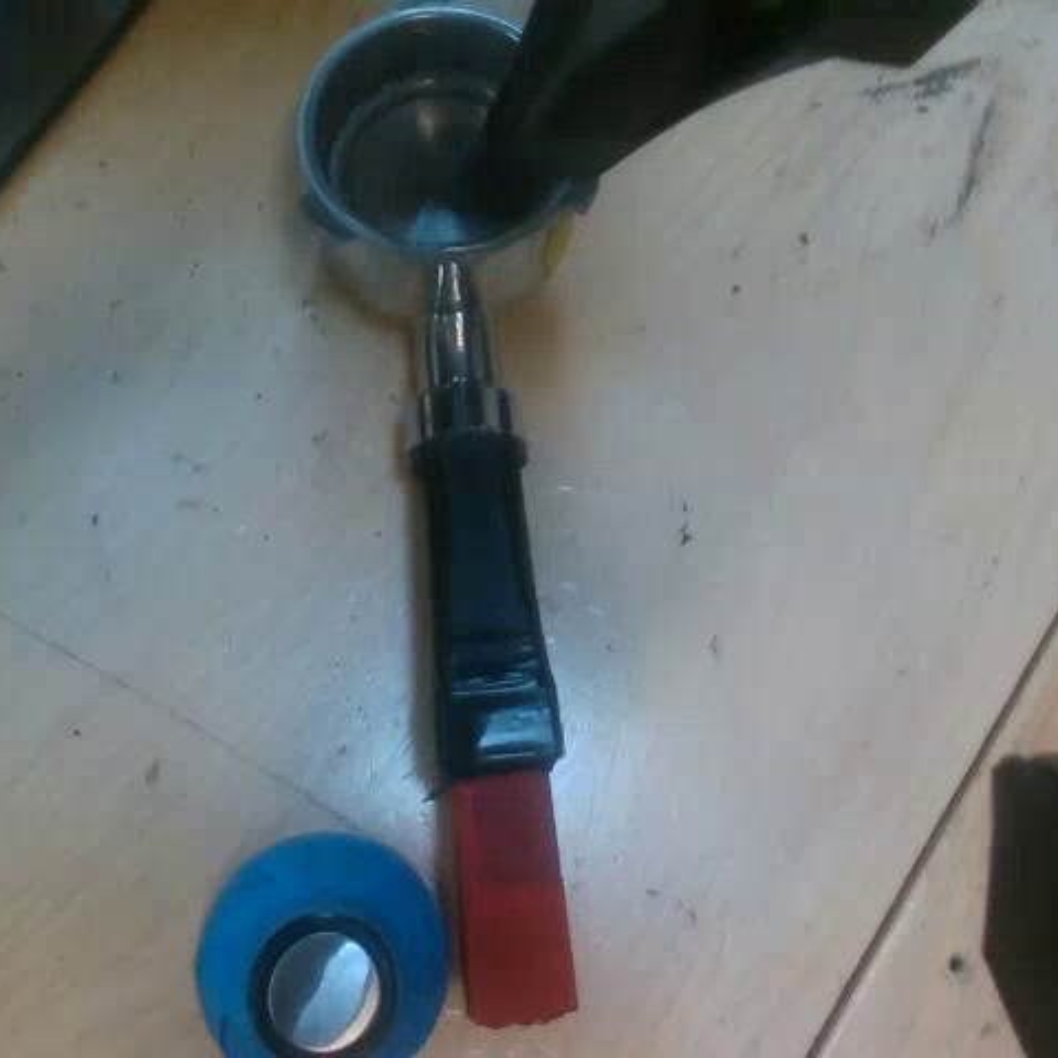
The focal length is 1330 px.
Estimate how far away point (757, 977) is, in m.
0.29
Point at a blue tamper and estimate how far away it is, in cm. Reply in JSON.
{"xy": [322, 959], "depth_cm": 21.0}
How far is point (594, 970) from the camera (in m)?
0.28
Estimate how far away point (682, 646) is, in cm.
30.0
